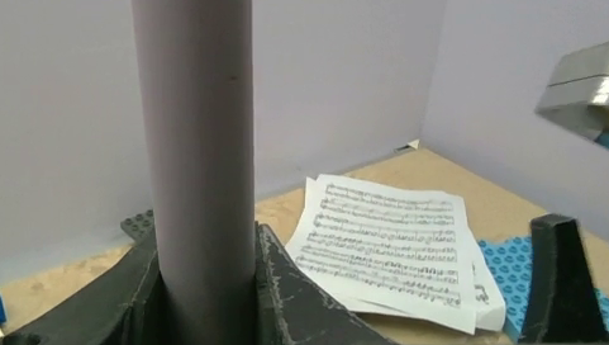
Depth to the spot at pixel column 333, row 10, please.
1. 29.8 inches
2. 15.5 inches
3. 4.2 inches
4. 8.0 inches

1

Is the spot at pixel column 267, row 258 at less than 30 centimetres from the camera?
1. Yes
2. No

1

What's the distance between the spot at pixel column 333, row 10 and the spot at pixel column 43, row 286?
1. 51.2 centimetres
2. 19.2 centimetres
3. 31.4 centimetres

1

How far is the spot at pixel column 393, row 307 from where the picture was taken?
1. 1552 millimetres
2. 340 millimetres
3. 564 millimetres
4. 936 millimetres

3

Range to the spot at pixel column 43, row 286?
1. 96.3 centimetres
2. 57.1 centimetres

2

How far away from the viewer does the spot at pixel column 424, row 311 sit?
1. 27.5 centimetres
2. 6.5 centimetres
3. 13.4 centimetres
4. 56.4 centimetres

4

